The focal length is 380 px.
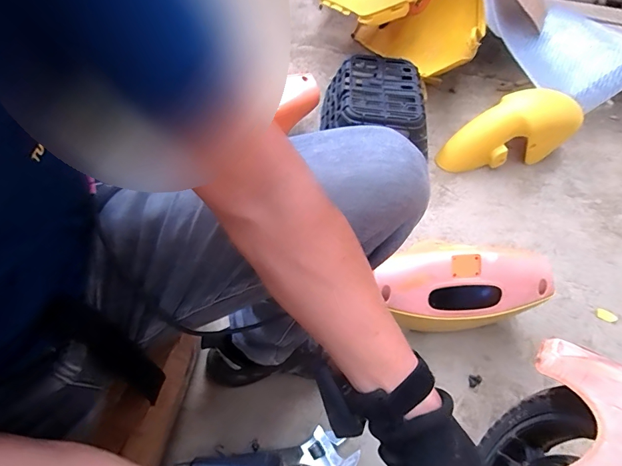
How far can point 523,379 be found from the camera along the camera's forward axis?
2.191ft

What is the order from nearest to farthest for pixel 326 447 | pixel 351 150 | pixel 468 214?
pixel 351 150
pixel 326 447
pixel 468 214

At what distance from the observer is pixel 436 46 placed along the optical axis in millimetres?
1104

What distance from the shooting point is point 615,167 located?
3.219 feet

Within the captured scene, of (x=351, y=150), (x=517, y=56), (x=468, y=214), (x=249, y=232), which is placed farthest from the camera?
(x=517, y=56)

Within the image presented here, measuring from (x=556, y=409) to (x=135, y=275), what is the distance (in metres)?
0.48

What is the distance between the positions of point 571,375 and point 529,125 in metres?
0.67

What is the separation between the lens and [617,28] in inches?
45.61

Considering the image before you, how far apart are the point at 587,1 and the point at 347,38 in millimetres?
772

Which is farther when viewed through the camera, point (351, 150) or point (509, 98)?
point (509, 98)

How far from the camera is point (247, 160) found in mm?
251

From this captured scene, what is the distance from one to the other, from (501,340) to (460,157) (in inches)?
18.72

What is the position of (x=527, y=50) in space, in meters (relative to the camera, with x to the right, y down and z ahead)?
(0.594, -0.501, 1.109)

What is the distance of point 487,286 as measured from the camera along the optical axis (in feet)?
2.05

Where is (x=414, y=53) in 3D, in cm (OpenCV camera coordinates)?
(29.6, -51.5, 114.6)

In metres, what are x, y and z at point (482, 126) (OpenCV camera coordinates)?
(0.412, -0.254, 0.955)

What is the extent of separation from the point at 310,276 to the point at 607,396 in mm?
290

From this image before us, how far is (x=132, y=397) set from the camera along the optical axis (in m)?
0.47

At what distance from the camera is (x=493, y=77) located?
1.21 metres

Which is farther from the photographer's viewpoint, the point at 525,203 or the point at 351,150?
the point at 525,203

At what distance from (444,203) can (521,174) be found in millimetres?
228

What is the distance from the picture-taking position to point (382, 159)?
1.062 ft

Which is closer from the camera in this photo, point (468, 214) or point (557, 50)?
point (468, 214)
